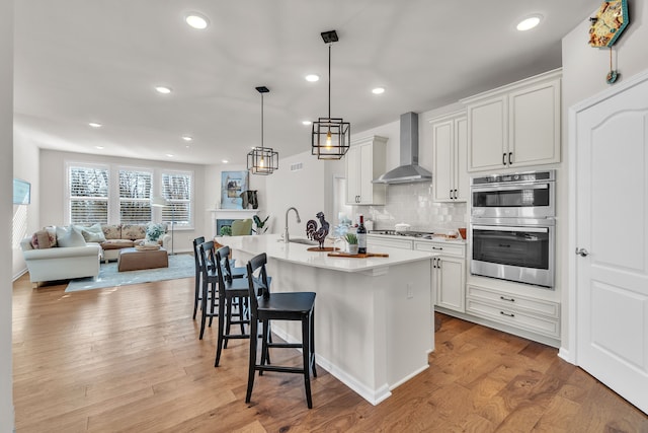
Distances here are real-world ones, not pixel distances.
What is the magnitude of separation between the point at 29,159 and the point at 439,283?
8.20 meters

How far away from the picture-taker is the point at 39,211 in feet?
23.2

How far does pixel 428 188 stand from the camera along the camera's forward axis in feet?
14.3

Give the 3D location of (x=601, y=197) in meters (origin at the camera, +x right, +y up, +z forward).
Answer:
(2.04, 0.14, 2.16)

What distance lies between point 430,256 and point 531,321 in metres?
1.43

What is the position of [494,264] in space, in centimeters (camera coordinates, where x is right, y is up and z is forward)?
(180, -50, 310)

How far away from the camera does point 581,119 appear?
234cm

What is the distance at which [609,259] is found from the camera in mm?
2107

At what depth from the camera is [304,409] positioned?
6.21 ft

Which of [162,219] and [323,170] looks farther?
[162,219]

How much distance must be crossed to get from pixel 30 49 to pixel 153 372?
310cm

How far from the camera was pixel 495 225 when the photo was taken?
310 cm

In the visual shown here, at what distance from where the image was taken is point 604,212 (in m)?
2.13

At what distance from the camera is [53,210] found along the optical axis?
23.7 feet

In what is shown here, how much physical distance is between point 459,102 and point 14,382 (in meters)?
5.04

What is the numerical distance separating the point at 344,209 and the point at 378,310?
18.1ft

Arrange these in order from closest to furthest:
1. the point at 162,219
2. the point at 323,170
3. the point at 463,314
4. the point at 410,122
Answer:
the point at 463,314 → the point at 410,122 → the point at 323,170 → the point at 162,219

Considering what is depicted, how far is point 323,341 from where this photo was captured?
2.41 m

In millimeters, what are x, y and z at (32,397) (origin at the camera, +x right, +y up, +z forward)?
(-1987, -1230, 2010)

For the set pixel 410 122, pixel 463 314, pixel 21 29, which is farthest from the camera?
pixel 410 122

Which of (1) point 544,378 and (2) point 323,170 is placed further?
(2) point 323,170

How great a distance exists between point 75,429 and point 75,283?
434 centimetres

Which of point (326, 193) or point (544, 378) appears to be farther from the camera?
point (326, 193)
